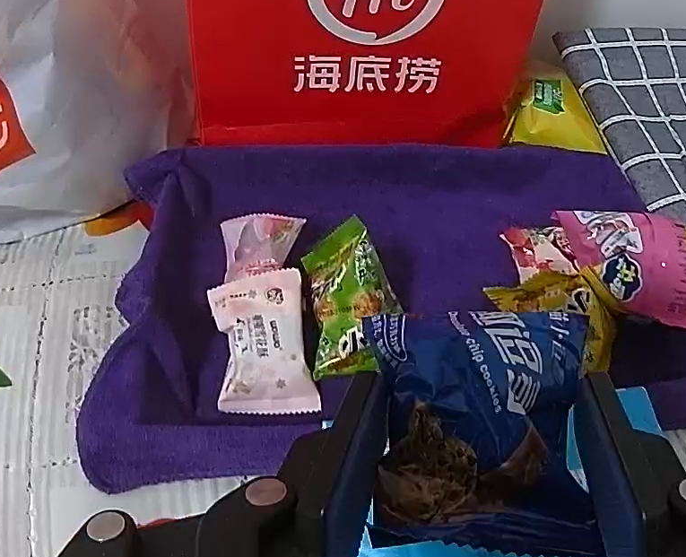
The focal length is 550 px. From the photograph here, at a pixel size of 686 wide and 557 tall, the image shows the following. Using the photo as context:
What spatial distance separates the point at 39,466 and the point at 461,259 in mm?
289

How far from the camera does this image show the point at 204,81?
0.329m

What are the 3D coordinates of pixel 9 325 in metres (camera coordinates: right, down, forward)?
(-0.217, 0.032, 0.306)

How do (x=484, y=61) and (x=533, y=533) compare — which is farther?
(x=484, y=61)

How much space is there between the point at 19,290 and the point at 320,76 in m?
0.244

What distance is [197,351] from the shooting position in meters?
0.296

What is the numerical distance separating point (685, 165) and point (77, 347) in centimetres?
45.7

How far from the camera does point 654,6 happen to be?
0.429 meters

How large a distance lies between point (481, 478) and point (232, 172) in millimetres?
302

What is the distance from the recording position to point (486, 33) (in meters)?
0.319

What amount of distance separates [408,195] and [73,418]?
264 millimetres

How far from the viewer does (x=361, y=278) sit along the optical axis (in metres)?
0.274

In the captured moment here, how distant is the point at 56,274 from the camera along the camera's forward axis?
0.332m

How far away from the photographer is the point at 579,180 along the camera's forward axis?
0.379 m

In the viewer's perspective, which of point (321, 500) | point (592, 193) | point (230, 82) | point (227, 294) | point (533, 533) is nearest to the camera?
point (321, 500)

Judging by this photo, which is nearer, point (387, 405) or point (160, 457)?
point (387, 405)

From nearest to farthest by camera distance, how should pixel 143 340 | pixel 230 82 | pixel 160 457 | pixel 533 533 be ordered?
pixel 533 533 → pixel 160 457 → pixel 143 340 → pixel 230 82

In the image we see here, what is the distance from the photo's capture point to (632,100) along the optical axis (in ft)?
1.294

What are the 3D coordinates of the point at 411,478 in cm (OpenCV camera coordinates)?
(1.3, 4.1, 10.8)

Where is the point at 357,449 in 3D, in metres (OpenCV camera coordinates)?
(0.002, 0.029, 0.090)

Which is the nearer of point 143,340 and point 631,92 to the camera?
point 143,340

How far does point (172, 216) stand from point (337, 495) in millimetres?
281

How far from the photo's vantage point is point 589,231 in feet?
0.987
